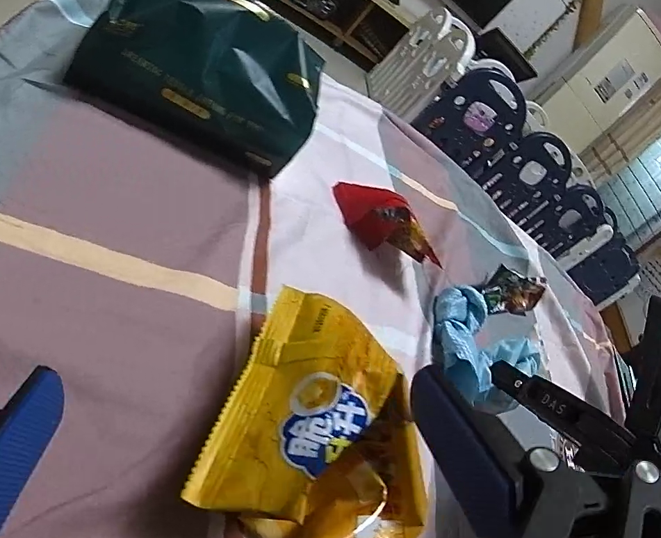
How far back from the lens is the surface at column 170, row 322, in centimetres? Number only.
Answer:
18.4
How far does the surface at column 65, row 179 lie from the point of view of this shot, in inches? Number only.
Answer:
7.1
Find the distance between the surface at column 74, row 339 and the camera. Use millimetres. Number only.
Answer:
149
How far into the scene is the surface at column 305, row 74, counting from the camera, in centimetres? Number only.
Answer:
25.1
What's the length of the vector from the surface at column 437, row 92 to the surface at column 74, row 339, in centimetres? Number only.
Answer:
154.4
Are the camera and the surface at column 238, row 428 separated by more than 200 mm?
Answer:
No.
